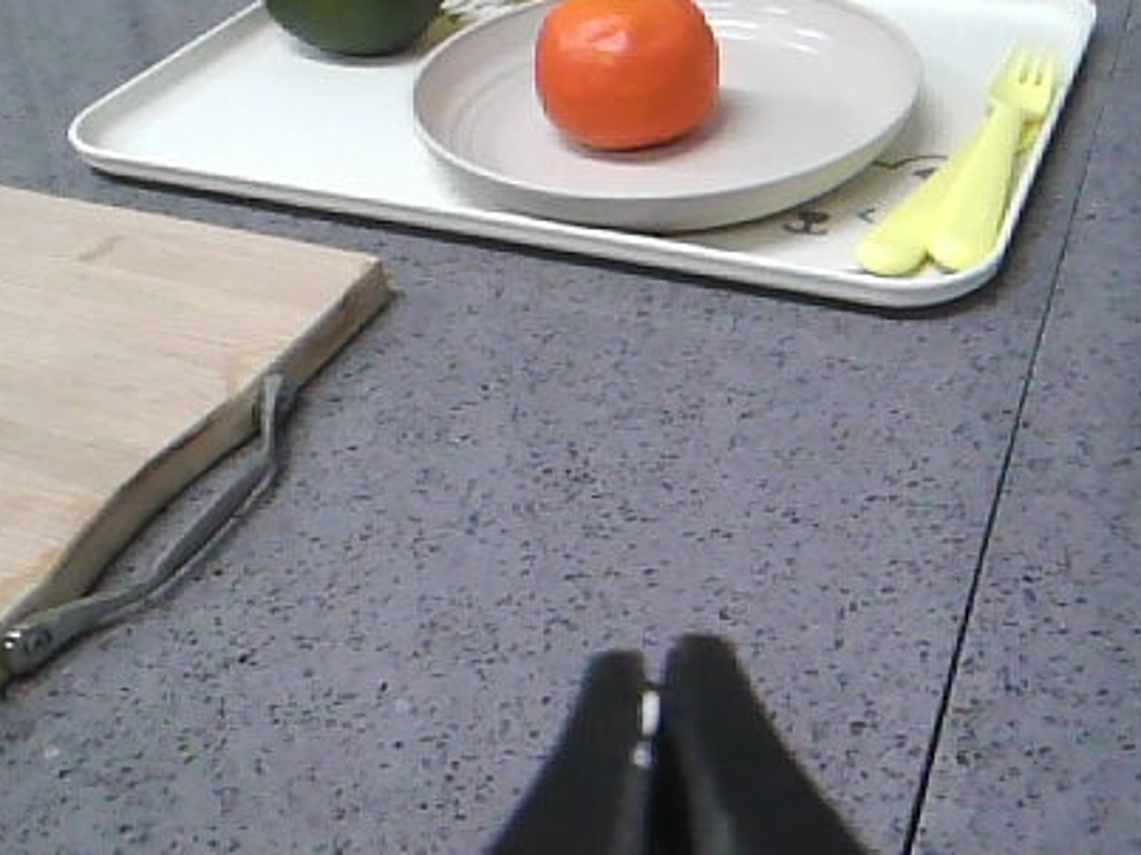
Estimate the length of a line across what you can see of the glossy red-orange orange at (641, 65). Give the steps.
Actual size ≈ 6.9 cm
Opposite edges: (536, 65), (717, 65)
Size in pixels = 717 − 536 = 181 px
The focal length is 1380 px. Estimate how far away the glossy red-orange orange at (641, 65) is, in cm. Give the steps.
Distance = focal length × actual size / size in pixels = 1380 × 6.9 / 181 = 52.6 cm
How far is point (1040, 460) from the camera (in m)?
0.381
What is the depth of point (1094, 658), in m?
0.322
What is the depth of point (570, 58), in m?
0.513
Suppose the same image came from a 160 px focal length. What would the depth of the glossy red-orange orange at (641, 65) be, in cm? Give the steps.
Distance = focal length × actual size / size in pixels = 160 × 6.9 / 181 = 6.1 cm
